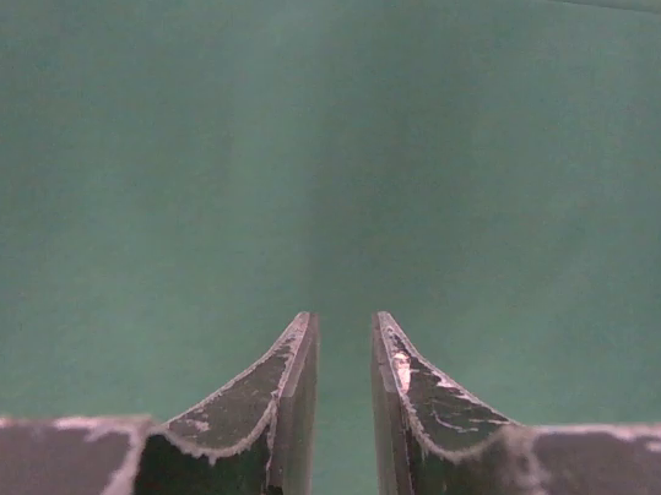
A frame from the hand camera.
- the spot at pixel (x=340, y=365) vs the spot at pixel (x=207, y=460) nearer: The spot at pixel (x=207, y=460).
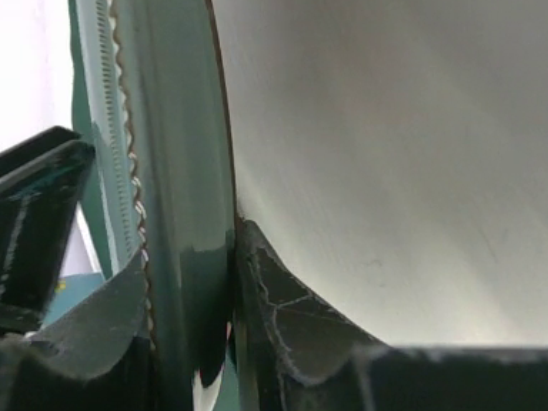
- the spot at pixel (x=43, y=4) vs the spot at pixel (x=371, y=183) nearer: The spot at pixel (x=371, y=183).
